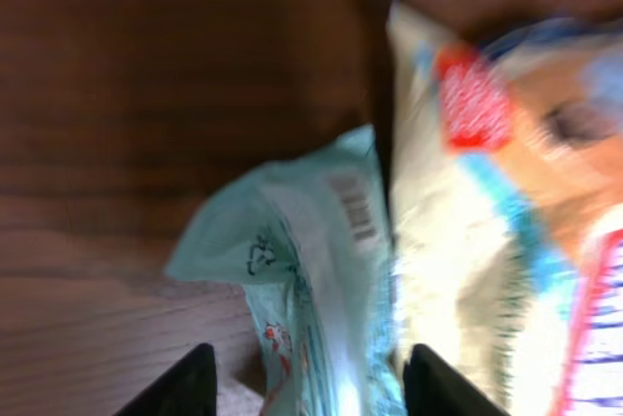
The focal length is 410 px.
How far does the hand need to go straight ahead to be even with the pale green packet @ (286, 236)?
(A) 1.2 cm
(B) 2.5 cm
(B) 2.5 cm
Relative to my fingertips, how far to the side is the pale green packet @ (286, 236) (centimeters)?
0.5 cm to the left
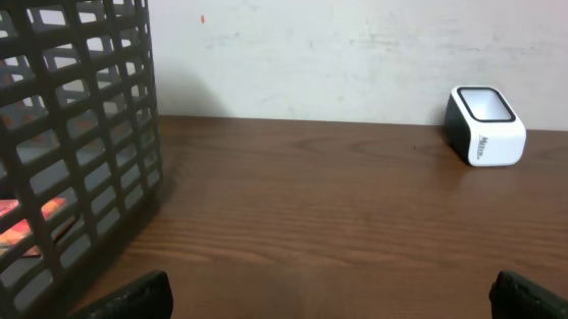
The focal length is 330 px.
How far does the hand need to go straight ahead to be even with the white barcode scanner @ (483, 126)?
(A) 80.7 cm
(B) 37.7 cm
(B) 37.7 cm
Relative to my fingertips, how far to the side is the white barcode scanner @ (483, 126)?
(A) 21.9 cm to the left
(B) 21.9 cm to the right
(B) 21.9 cm to the right
